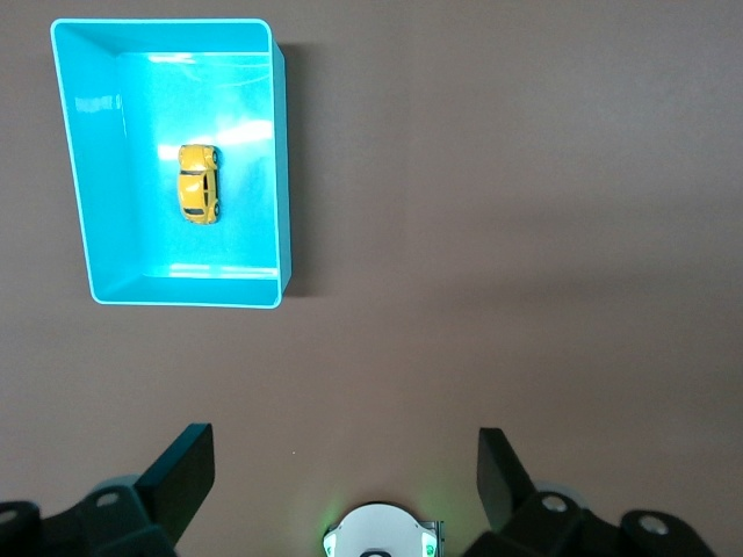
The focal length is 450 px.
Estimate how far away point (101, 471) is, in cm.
73.8
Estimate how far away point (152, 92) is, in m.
0.585
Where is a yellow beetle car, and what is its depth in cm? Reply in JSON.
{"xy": [197, 179], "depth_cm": 58.0}
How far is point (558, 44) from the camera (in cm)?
55.4
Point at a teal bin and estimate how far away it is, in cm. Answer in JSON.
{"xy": [151, 87], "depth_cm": 58.4}
